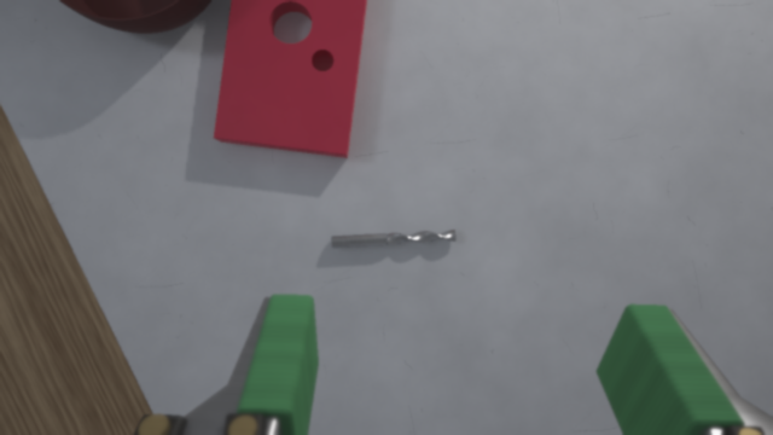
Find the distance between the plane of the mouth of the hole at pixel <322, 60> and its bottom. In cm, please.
1.0
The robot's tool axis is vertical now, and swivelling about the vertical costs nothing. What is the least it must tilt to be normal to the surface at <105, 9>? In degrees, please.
0
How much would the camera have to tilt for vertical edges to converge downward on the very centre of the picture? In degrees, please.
2
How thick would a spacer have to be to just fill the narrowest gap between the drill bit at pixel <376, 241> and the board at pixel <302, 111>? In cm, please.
5.2
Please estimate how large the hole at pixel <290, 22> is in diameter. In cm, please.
2.8
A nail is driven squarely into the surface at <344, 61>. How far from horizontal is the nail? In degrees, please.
90
